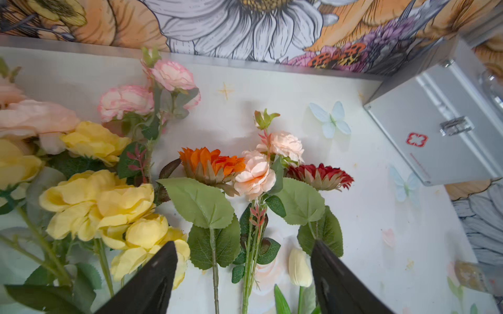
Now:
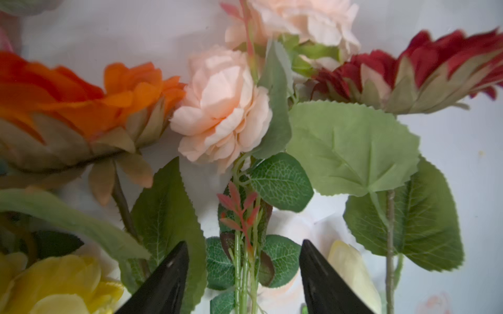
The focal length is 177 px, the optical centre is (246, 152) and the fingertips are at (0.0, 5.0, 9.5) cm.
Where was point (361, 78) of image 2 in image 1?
[304, 173]
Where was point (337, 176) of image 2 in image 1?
[295, 213]
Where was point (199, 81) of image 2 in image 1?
[251, 163]
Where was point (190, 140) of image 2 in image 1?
[238, 184]
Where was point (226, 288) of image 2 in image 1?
[240, 263]
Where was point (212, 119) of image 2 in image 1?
[253, 177]
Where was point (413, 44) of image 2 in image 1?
[319, 166]
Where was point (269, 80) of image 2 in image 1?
[276, 168]
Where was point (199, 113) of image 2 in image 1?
[250, 174]
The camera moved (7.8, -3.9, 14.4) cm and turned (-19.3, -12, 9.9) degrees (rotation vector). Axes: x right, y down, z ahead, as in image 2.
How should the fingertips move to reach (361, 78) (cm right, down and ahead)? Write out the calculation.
Same point in image 1: (304, 173)
Lens distortion: small, but non-square pixels can throw off triangulation
Depth by eye ≈ 10.0 cm
Right of the camera ≈ 6.6 cm
Down from the camera ≈ -3.9 cm
From the fingertips = (right, down, depth) - fingertips = (6.6, -3.9, 10.0) - (0.0, 5.0, 9.5) = (6.6, -8.9, 0.5) cm
Between the fingers? no
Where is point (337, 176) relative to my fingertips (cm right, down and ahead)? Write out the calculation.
Same point in image 1: (295, 213)
Lens distortion: small, but non-square pixels can throw off triangulation
Depth by eye ≈ 13.2 cm
Right of the camera = (x - centre x) · depth / focal length = (337 - 246) · 13.2 / 177 = 6.8 cm
Down from the camera = (y - centre y) · depth / focal length = (176 - 152) · 13.2 / 177 = 1.8 cm
From the fingertips = (right, down, depth) - fingertips = (6.8, 1.8, 13.2) - (0.0, 5.0, 9.5) = (6.8, -3.2, 3.7) cm
Between the fingers? no
